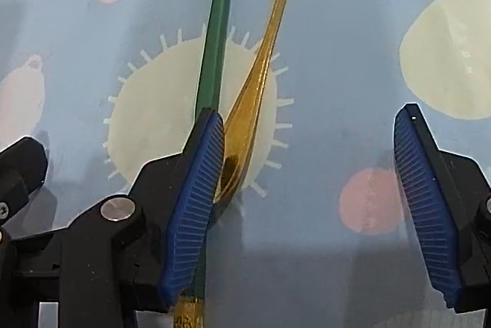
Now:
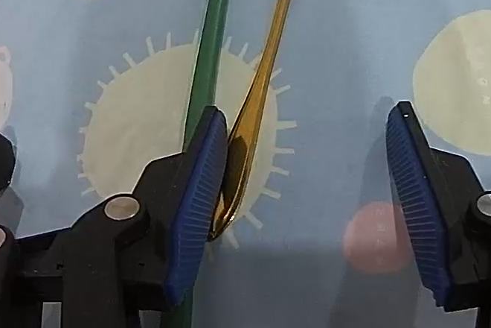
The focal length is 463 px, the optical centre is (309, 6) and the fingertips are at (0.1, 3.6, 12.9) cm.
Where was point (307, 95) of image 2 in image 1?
[304, 75]
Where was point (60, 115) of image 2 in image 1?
[88, 108]
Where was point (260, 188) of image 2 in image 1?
[263, 160]
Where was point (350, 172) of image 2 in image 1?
[345, 140]
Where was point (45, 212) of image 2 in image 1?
[75, 200]
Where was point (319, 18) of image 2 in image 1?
[314, 4]
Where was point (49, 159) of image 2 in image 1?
[79, 148]
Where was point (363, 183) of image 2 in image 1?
[356, 150]
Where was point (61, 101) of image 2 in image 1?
[88, 95]
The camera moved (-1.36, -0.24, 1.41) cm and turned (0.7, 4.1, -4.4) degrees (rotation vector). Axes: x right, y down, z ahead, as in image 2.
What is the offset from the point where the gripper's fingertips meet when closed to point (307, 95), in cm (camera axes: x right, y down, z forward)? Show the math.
Match in image 1: (304, 75)
Lens distortion: small
Without the rotation = (304, 75) rotated by (-0.7, -4.1, 4.4) degrees = (265, 79)
Shift in x = 265 - 307 = -42 px
Pixels from centre = 265 - 309 = -44 px
Depth = (focal length × move right - pixels from centre × move ahead) / shift = (463 × (-1.36) - (-44) × 1.41) / (-42) = (-629.68 - (-62.04)) / (-42) = -567.64 / (-42) = 13.5 cm
Right of the camera = (x - centre x) × depth / focal length = (307 - 309) × 13.5 / 463 = -0.1 cm
Down from the camera = (y - centre y) × depth / focal length = (95 - 6) × 13.5 / 463 = 2.6 cm
From the fingertips = (right, down, depth) - fingertips = (-0.1, 2.6, 13.5) - (0.1, 3.6, 12.9) = (-0.2, -1.0, 0.6) cm
If I closed now, would that point be between the fingertips? maybe
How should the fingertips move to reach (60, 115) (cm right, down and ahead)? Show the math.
Match in image 1: (88, 108)
Lens distortion: too large to triangulate
Estimated depth ≈ 13.3 cm
Right of the camera ≈ -8.2 cm
Down from the camera ≈ 3.6 cm
From the fingertips = (right, down, depth) - fingertips = (-8.2, 3.6, 13.3) - (0.1, 3.6, 12.9) = (-8.3, 0.0, 0.4) cm
If I closed now, would that point be between the fingertips? no
